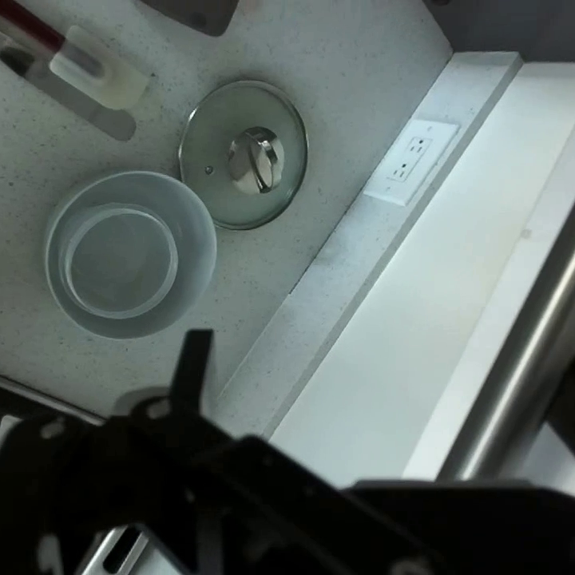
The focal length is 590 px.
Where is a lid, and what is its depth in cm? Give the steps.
Location: (243, 154)
Endpoints: (203, 99), (287, 205)
Size in the image = √((287 − 203)² + (205 − 99)²) = 135 px
Actual size ≈ 16.8 cm
Depth = focal length × actual size ÷ size in the image = 590 × 16.8 ÷ 135 = 73.4 cm
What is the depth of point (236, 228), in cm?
71.1
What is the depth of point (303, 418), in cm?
71.8
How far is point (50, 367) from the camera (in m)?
0.65
